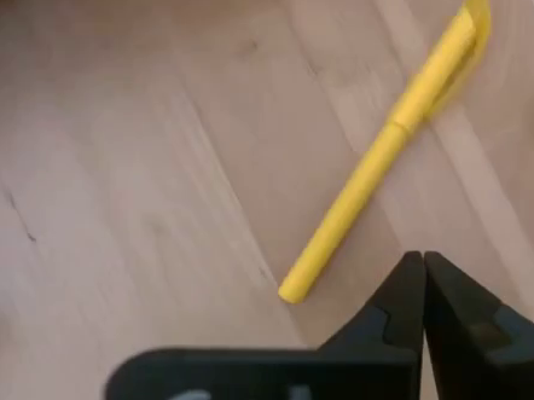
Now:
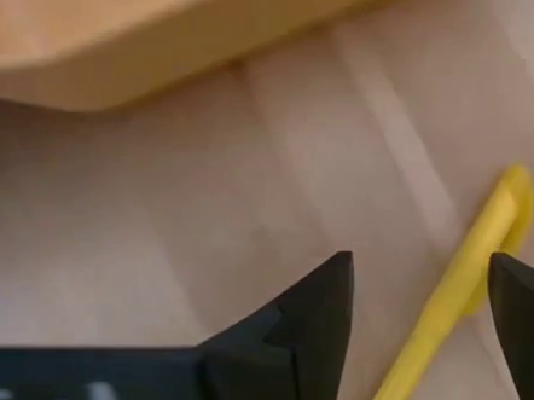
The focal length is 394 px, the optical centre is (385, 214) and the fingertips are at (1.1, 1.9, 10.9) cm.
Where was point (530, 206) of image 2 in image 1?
[487, 25]
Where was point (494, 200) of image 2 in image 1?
[455, 18]
